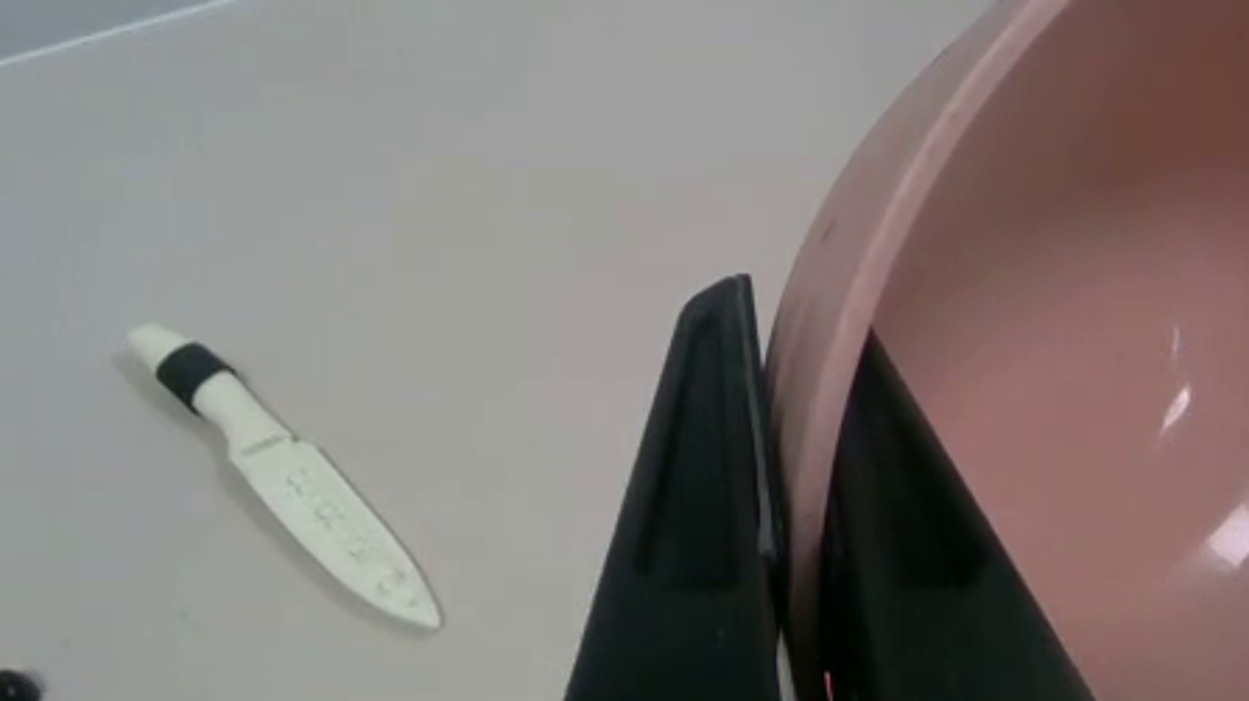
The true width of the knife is 2.7cm.
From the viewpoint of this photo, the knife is 34.5cm away.
